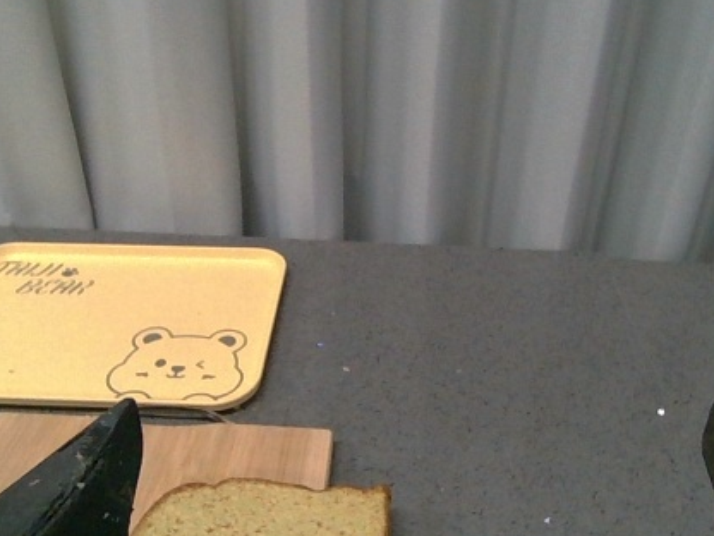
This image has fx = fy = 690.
Can you tell how far point (431, 2) is from the camera (cm)?
Answer: Approximately 61.7 cm
Which has the lower depth value, point (574, 497) or point (481, 48)?
Answer: Point (574, 497)
From the camera's point of view, is point (632, 231) or point (623, 418) farther away?
Answer: Point (632, 231)
Say which is nearer to the lens: point (375, 468) or point (318, 103).
Answer: Point (375, 468)
